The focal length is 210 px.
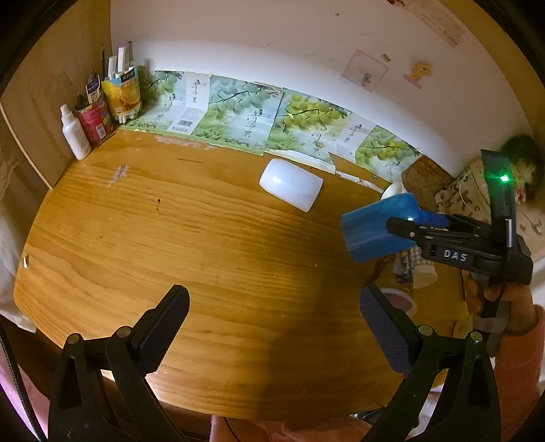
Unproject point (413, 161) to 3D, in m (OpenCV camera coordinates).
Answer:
(0.356, -0.167, 0.426)

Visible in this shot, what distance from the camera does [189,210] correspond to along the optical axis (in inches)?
11.88

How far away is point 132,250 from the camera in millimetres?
253

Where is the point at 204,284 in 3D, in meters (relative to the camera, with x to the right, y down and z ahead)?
(-0.091, 0.076, 0.263)

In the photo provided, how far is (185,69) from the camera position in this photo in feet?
1.022

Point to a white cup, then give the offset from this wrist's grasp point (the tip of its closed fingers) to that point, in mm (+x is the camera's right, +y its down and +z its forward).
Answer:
(291, 185), offset (29, -97, 177)

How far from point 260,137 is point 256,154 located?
51mm

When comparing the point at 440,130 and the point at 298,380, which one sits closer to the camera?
the point at 298,380

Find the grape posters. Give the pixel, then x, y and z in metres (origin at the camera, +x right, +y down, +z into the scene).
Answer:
(238,116), at (-0.075, -0.248, 0.417)

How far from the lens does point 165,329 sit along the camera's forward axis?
78 mm

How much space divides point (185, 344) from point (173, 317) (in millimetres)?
183

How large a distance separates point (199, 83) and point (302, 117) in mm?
236

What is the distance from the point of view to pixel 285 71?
312 mm

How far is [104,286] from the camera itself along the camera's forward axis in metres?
0.220

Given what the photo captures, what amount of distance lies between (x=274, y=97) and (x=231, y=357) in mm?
454

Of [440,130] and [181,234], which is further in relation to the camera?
[440,130]

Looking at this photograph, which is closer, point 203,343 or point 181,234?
point 203,343

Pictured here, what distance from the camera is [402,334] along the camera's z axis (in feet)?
0.209

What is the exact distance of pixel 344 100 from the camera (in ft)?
1.134
